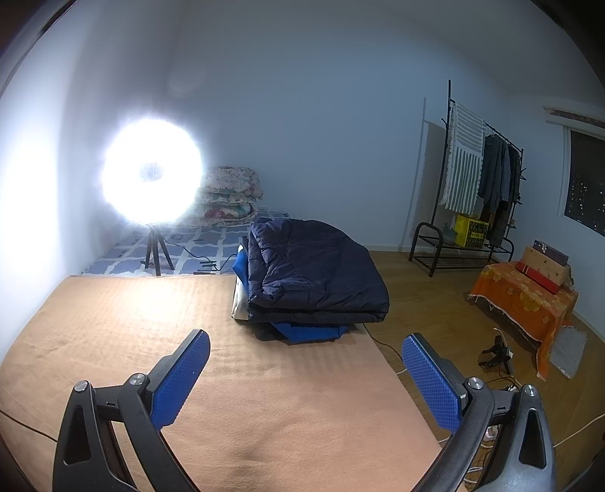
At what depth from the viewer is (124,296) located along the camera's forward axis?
510 mm

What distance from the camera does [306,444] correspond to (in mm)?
256

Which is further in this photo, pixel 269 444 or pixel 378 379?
pixel 378 379

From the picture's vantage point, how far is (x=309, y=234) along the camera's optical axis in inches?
23.28

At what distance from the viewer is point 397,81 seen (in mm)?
1516

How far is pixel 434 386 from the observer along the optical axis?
74mm

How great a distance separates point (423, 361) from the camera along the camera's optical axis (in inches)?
3.38

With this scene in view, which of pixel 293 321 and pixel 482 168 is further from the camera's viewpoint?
pixel 482 168

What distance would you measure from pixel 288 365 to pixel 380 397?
17.3cm

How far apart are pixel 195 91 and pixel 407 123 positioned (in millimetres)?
1762

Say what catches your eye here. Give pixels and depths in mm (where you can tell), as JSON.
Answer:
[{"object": "dark navy quilted jacket", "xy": [314, 273], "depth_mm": 454}, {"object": "clothes rack", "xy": [445, 145], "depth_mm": 1482}, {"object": "orange-covered box", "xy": [526, 299]}]

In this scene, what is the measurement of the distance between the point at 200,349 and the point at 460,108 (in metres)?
2.251

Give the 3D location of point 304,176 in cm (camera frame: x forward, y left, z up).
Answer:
(170.5, -0.4, 65.3)

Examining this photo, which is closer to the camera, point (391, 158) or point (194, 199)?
point (194, 199)

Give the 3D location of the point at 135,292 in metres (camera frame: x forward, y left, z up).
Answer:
(0.537, 0.471, -0.082)

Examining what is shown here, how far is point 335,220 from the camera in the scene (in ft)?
6.282

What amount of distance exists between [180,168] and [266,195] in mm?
1098

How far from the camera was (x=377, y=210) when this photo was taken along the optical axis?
197.3 centimetres
